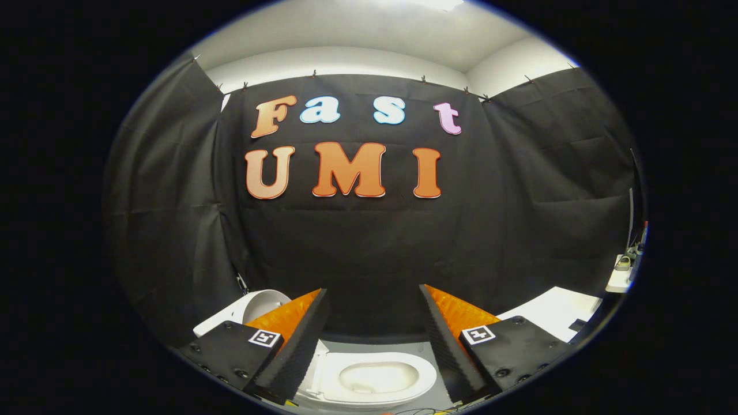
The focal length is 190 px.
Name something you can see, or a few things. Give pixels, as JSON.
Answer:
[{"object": "lid", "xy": [263, 305]}, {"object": "toilet", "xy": [369, 378]}]

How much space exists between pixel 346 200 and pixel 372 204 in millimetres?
146

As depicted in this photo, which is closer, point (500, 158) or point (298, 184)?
point (298, 184)

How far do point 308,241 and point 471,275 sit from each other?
3.521ft

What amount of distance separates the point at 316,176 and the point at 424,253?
0.81m

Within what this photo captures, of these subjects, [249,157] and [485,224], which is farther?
[485,224]

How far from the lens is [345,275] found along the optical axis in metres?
1.04

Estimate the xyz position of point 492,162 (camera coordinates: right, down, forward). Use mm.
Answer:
(871, -452, 1155)

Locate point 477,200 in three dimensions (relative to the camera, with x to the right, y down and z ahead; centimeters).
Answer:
(68.8, -11.6, 112.7)

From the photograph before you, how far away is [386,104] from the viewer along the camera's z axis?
1.09 m

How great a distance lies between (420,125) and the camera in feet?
3.65

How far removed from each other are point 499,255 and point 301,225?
1.34 meters

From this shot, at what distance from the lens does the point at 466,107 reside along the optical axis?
119.4 centimetres

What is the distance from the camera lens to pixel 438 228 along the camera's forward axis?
1.10m

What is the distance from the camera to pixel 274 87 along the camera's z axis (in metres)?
0.96

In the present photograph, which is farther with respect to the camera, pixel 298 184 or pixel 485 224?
pixel 485 224

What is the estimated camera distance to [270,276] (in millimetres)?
1013

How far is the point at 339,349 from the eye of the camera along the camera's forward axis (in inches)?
39.94
